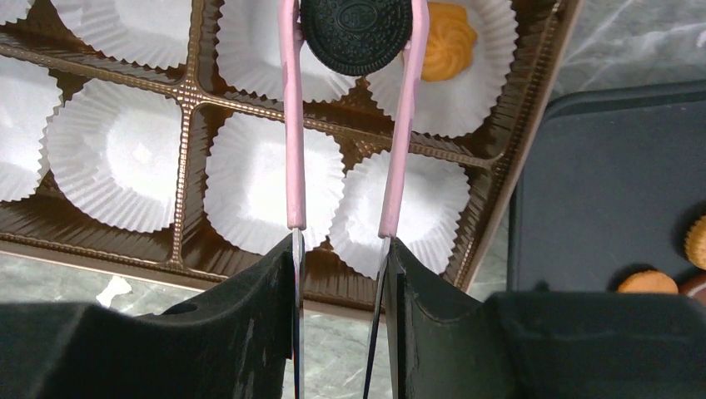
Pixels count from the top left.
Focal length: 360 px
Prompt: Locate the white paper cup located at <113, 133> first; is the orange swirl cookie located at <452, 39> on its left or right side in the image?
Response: right

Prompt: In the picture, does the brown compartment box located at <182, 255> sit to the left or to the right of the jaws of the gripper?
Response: left

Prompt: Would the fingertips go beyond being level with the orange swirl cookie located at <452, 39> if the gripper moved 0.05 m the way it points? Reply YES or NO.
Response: NO

